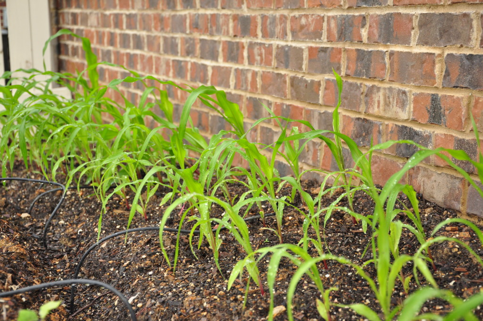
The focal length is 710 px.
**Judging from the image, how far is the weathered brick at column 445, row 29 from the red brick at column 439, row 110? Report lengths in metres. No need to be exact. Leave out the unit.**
0.2

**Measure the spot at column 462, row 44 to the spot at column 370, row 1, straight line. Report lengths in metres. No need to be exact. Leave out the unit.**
0.3

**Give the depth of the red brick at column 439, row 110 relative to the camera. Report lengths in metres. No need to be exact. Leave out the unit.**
1.9

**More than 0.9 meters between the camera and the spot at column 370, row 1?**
Yes.

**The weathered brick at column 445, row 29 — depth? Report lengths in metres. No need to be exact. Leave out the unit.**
1.9

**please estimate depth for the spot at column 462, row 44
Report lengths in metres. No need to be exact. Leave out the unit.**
1.9

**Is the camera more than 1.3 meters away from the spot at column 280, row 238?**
Yes.

